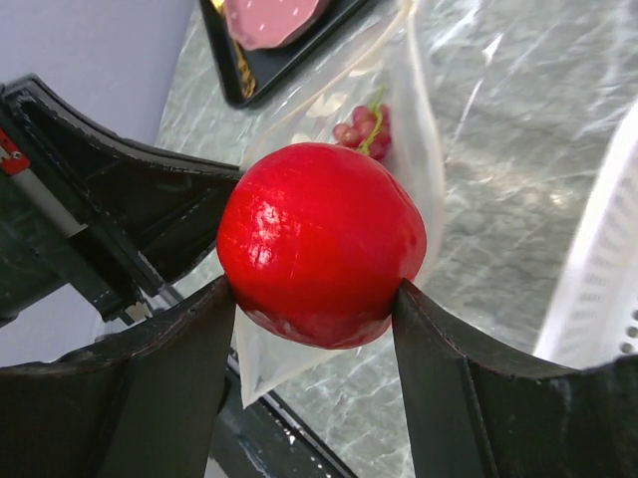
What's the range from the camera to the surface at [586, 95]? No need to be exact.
0.29 m

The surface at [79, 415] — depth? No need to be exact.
0.06 m

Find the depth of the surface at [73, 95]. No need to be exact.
0.59 m

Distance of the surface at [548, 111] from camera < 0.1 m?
no

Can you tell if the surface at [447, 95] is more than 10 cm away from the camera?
yes

